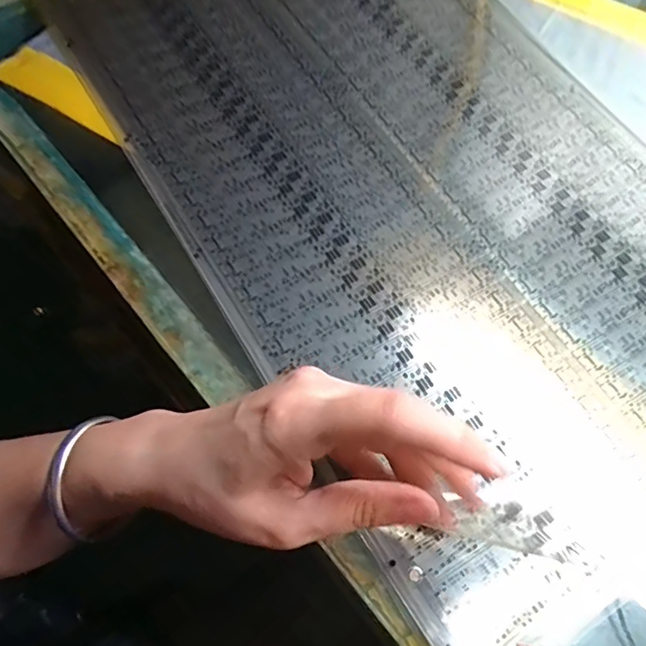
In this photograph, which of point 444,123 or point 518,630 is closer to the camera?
point 518,630

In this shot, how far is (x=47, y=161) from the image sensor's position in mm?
353

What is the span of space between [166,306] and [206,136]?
0.121 meters

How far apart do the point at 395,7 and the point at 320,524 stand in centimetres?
38.6

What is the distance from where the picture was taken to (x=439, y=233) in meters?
0.306

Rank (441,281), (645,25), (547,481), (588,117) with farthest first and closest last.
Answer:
1. (645,25)
2. (588,117)
3. (441,281)
4. (547,481)

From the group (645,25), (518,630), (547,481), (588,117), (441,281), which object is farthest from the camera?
(645,25)

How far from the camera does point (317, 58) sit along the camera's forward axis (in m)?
0.390

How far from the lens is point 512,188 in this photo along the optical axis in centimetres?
32.4

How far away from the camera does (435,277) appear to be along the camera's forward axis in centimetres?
29.0

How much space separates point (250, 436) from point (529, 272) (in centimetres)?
19.5

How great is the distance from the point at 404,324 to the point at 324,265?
5.8cm

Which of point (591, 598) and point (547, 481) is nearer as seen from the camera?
point (591, 598)

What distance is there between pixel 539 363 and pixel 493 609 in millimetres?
127

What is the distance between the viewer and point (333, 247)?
303 mm

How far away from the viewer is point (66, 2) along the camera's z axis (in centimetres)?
43.4

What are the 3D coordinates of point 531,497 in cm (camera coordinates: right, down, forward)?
(9.9, 8.3, 22.3)

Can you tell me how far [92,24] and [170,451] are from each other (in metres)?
0.348

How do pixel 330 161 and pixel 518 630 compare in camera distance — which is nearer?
pixel 518 630

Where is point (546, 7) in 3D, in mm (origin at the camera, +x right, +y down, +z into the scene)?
(171, -230, 418)

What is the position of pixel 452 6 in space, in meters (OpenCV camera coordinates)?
(0.099, -0.228, 0.419)

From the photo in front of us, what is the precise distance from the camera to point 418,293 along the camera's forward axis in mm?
285

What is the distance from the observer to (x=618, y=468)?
22.9 cm
